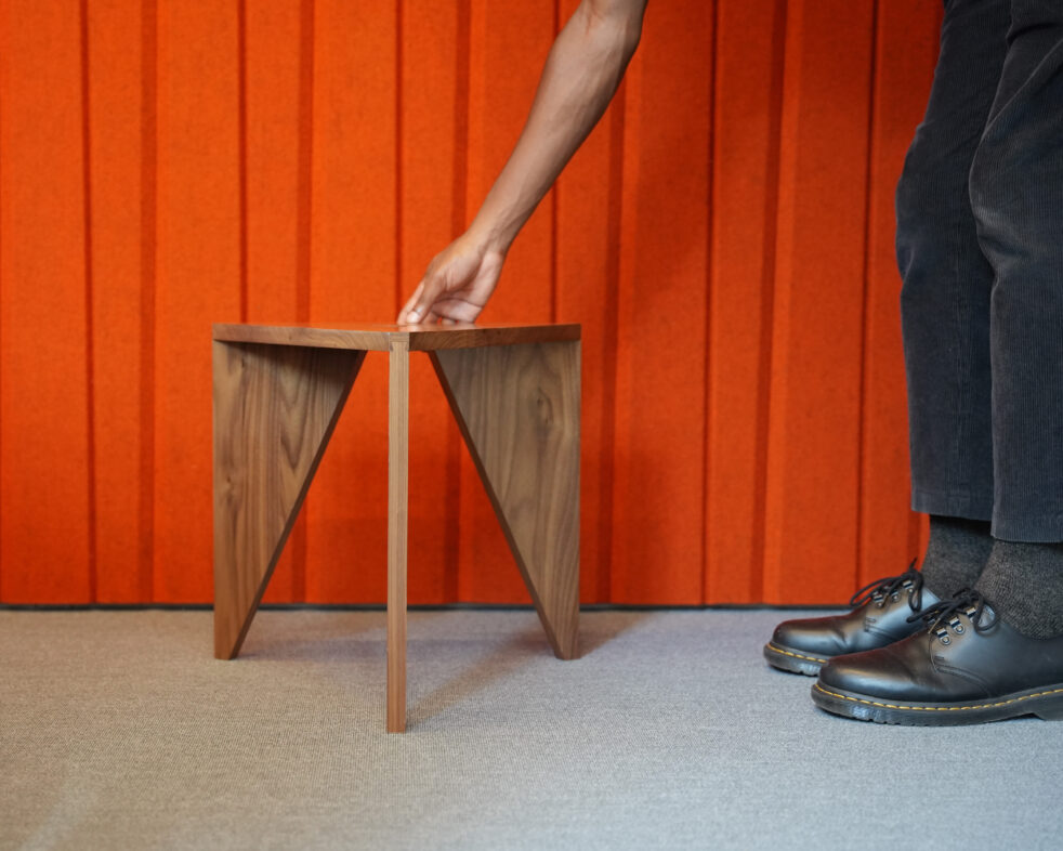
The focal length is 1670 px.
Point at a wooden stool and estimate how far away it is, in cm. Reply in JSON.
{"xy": [493, 426], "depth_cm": 190.6}
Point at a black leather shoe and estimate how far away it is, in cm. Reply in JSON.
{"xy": [853, 627], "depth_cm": 191.9}
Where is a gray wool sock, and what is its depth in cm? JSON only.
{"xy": [955, 553], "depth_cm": 188.0}
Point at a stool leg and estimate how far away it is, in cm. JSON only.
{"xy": [397, 533], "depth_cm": 170.7}
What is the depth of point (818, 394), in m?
2.303
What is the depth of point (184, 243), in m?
2.230
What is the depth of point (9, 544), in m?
2.248
